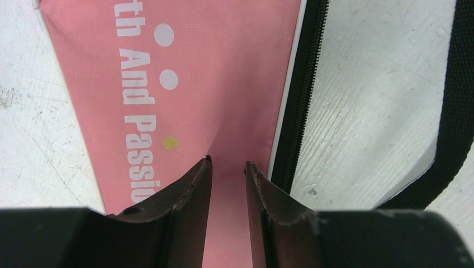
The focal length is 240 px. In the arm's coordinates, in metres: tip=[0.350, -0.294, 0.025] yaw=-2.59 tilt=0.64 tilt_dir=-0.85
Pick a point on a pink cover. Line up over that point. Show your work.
Pink cover: at (175, 64)
Where the gripper would land: (227, 163)
Offset right in the image ≈ -0.029 m
Offset up in the image ≈ 0.059 m
Image right, in the arm's axes = (cos(yaw), sin(yaw)) = (cos(-2.59), sin(-2.59)) = (-0.852, -0.524)
Image up, in the arm's axes = (-sin(yaw), cos(yaw)) = (0.524, -0.852)
Move = offset right * image right + offset up * image up = -0.029 * (-0.852, -0.524) + 0.059 * (0.524, -0.852) = (0.056, -0.035) m
Target = tip + move = (0.350, -0.294) + (0.056, -0.035) = (0.406, -0.329) m
Distance to move = sqrt(0.056^2 + (-0.035)^2) = 0.066 m
Lined up before moving (within 0.02 m)? 0.066 >= 0.02, so no
